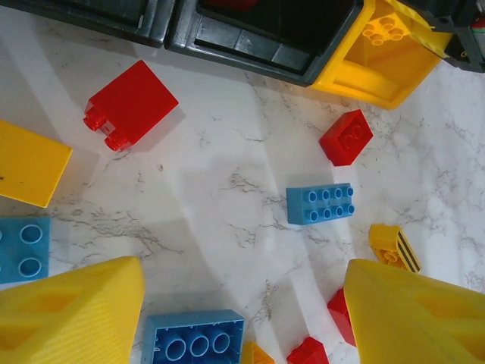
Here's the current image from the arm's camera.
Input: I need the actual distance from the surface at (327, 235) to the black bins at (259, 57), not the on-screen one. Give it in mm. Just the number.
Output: 174
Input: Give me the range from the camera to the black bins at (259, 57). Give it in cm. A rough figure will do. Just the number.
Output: 21
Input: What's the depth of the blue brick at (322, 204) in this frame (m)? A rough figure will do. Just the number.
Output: 0.26
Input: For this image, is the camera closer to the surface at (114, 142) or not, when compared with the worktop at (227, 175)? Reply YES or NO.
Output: YES
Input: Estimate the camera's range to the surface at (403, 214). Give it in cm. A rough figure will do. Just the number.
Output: 36
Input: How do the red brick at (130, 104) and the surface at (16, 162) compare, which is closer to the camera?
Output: surface at (16, 162)
